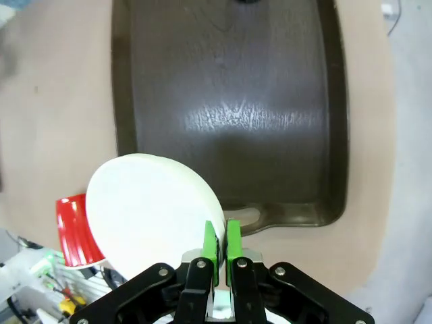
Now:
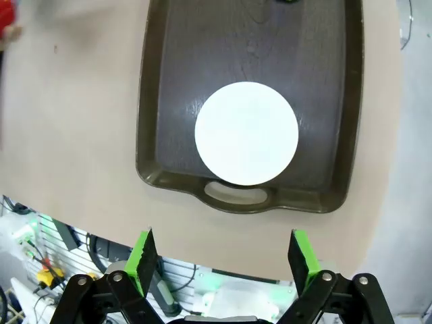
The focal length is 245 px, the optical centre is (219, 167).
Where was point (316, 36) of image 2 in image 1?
[287, 33]
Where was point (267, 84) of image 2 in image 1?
[242, 93]
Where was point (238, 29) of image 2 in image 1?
[203, 41]
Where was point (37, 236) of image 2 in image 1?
[55, 268]
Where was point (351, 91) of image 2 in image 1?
[335, 87]
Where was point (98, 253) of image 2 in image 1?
[114, 279]
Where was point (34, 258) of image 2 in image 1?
[54, 289]
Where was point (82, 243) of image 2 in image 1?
[97, 271]
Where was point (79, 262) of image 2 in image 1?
[97, 289]
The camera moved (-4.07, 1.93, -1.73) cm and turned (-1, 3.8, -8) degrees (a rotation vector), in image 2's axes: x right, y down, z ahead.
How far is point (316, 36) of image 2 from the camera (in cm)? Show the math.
Match in image 1: (287, 33)
Lens distortion: too large to triangulate
Estimated depth ≈ 26.7 cm
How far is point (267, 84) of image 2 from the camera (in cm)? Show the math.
Match in image 1: (242, 93)
Lens distortion: too large to triangulate
Estimated depth ≈ 29.5 cm
